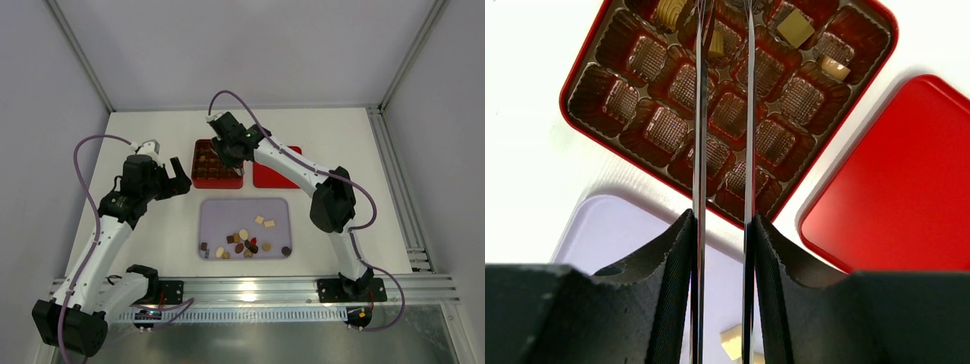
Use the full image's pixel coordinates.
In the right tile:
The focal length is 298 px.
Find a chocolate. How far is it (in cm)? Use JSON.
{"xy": [715, 42], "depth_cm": 23.5}
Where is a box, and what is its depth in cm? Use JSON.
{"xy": [610, 98], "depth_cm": 25.7}
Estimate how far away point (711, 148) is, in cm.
26.7
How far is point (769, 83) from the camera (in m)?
0.254
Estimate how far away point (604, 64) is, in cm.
21.9
